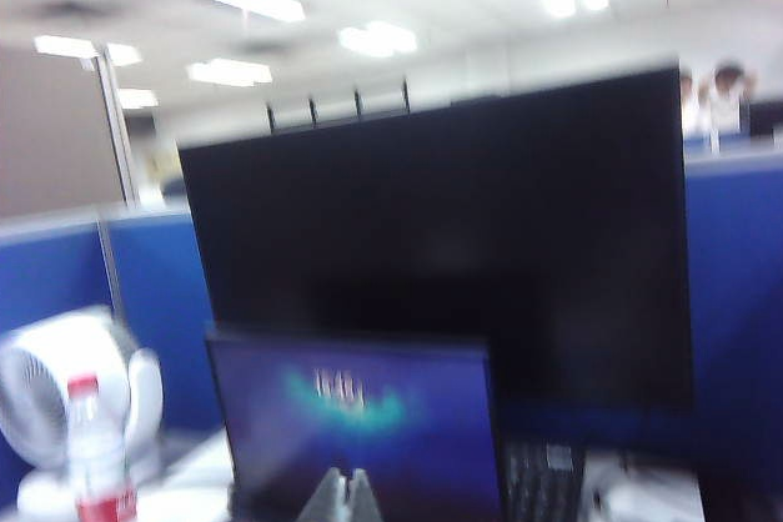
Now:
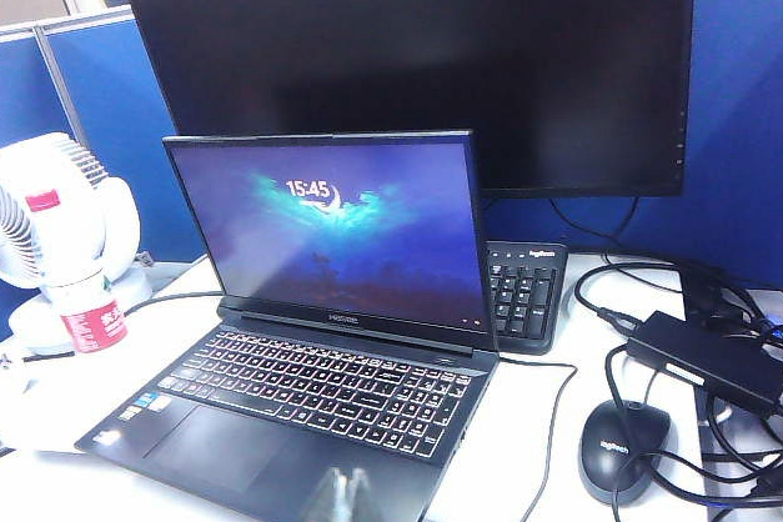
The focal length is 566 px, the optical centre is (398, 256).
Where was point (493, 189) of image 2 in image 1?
[509, 392]
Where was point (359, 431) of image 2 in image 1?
out of view
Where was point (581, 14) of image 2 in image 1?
[585, 246]
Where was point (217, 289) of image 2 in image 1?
[231, 479]
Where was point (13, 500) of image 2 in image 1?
out of view
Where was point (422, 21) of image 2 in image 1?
[445, 242]
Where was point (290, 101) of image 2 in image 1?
[321, 300]
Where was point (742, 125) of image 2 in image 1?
[745, 341]
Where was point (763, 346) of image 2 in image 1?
out of view
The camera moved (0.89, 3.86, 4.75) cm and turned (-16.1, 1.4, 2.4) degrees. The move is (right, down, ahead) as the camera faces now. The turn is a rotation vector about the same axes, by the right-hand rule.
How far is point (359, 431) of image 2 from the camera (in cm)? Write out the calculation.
Same point in image 1: out of view, so can't triangulate
Depth by eye ≈ 51.5 cm
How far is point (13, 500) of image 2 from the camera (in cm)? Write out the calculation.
Same point in image 1: out of view, so can't triangulate
Depth by eye ≈ 56.5 cm
